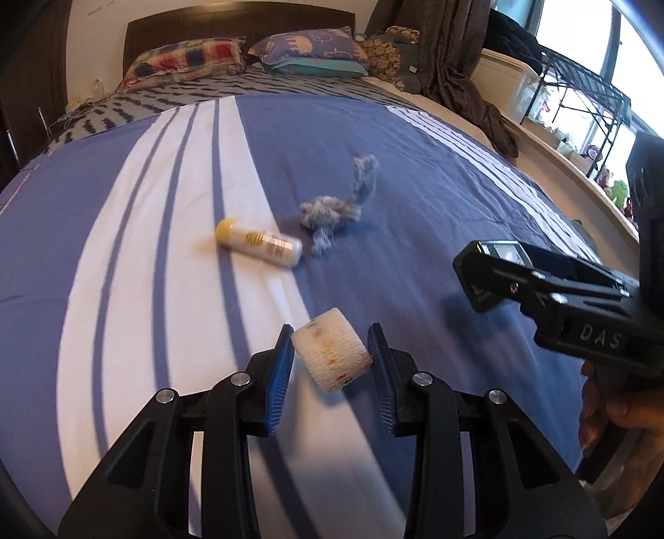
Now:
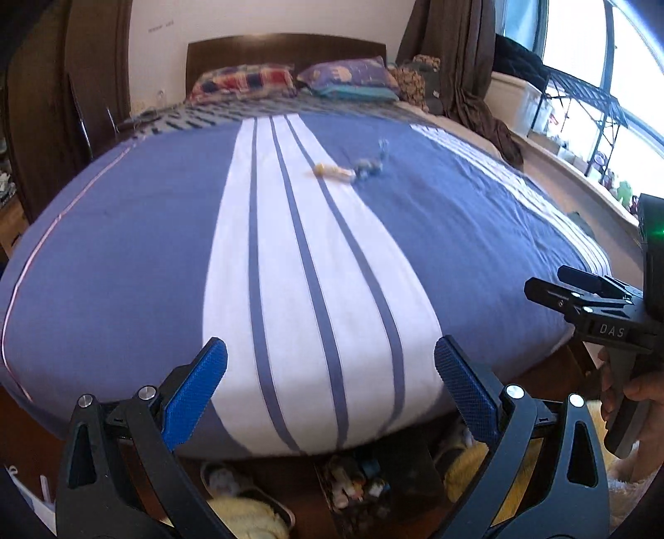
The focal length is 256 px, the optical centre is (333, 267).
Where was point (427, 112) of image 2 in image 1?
[401, 90]
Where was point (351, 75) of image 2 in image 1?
[312, 46]
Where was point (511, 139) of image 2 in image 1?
[505, 127]
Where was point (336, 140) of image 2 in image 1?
[278, 139]
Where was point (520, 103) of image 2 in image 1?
[515, 87]
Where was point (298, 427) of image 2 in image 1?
out of view
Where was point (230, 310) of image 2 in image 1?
out of view
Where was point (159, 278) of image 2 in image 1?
out of view
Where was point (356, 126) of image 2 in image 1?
[313, 110]
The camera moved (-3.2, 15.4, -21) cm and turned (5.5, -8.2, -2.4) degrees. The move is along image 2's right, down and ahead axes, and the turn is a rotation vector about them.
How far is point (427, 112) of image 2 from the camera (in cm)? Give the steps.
Match in image 1: (401, 90)
Lens distortion: too large to triangulate
Estimated depth ~ 130.2 cm
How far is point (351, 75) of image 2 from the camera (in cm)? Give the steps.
Match in image 1: (312, 46)
Lens distortion: too large to triangulate
Estimated depth ~ 127.5 cm
